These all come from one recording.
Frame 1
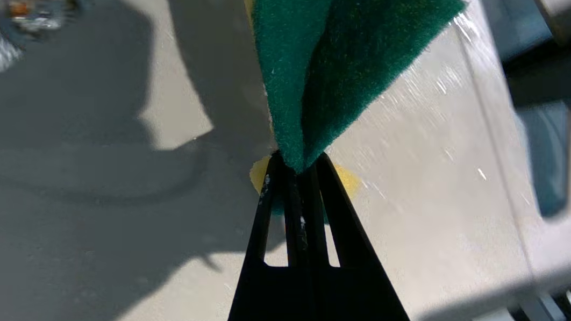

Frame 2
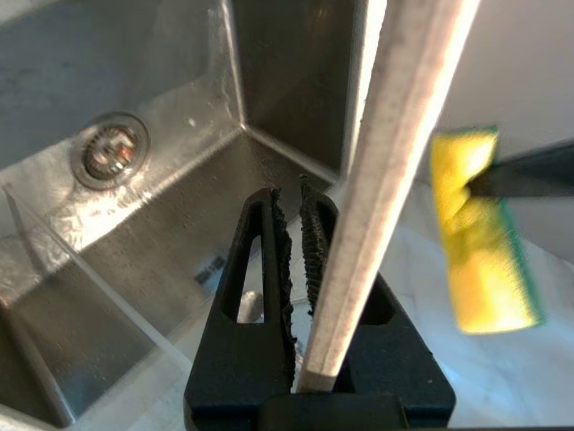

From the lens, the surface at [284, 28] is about 52.1 cm away.
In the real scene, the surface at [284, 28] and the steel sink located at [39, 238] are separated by 42.5 cm, point to point.
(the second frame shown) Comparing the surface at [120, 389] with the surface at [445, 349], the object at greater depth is the surface at [445, 349].
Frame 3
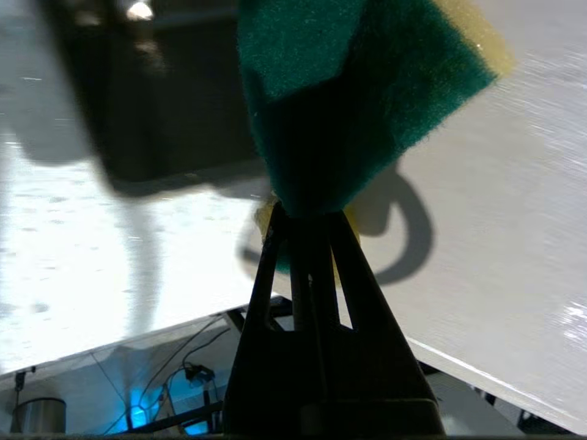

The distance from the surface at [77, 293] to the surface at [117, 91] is 11.1 cm.
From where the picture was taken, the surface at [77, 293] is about 20.3 cm away.
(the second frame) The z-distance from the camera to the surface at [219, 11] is 53.9 cm.
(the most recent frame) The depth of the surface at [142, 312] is 22.8 cm.
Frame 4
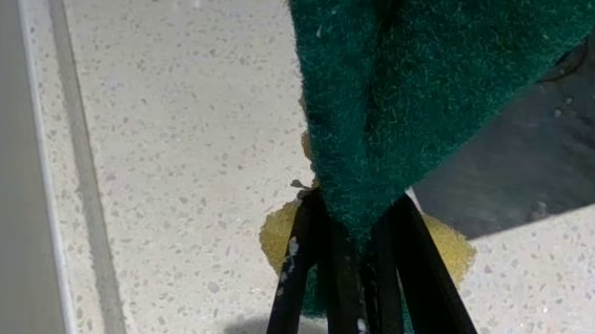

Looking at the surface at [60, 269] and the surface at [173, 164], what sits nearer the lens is the surface at [60, 269].
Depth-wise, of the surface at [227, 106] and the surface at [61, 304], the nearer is the surface at [61, 304].
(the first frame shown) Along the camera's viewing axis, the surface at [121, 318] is 28.9 cm out.
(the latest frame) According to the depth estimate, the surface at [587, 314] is 30.8 cm from the camera.
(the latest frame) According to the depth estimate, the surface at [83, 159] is 33.6 cm from the camera.
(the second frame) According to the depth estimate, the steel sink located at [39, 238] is 50.6 cm from the camera.
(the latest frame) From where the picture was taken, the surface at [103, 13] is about 43.3 cm away.
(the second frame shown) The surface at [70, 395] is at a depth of 45.3 cm.
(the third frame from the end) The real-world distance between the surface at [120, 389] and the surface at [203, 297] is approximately 14.9 cm.
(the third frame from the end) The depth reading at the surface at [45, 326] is 50.0 cm.
